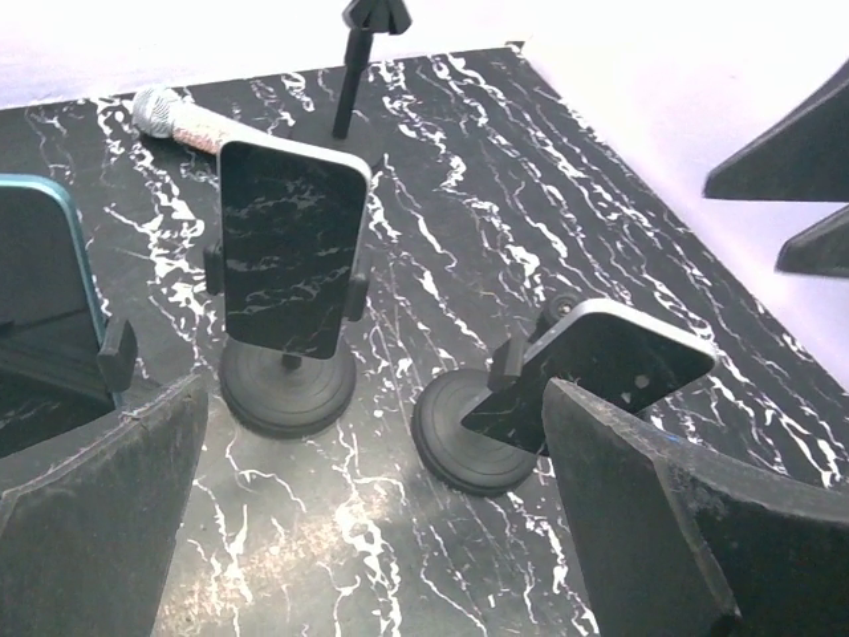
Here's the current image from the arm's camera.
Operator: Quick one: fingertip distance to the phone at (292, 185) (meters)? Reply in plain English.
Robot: From the fingertips, the distance to the phone at (292, 185) comes to 0.15 m.
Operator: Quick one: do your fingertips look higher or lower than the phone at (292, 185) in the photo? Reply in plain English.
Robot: In the photo, the fingertips appear lower than the phone at (292, 185).
